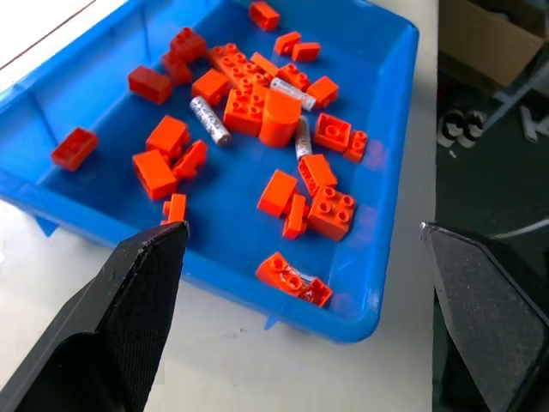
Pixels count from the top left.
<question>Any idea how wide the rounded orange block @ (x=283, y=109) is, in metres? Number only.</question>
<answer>0.028</answer>
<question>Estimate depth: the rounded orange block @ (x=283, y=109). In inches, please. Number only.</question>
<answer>10.7</answer>
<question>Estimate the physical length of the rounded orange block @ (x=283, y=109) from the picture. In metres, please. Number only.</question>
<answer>0.043</answer>
